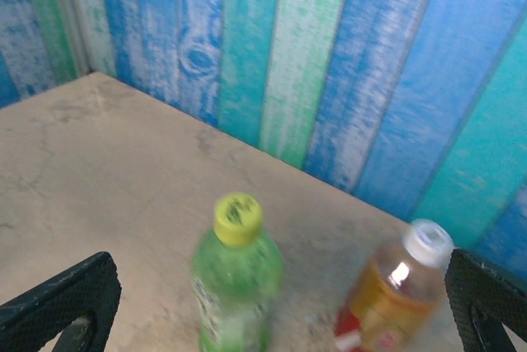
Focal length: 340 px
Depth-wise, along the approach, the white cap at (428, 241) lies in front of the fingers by 13 centimeters.
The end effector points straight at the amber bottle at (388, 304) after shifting 9 centimeters to the right and 17 centimeters down.
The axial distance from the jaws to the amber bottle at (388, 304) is 12 centimeters.
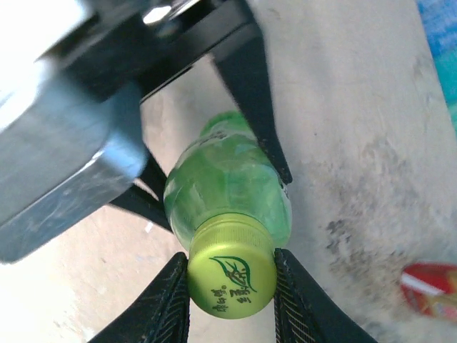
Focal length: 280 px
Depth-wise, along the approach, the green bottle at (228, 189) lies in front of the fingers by 3 centimeters.
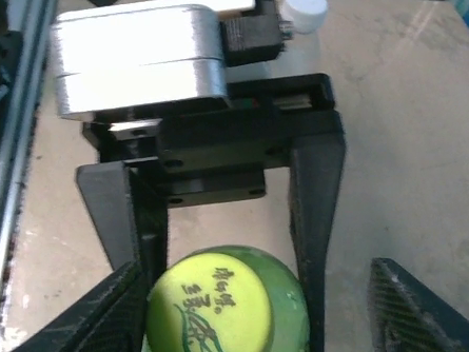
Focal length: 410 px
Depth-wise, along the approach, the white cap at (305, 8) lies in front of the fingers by 30 centimeters.
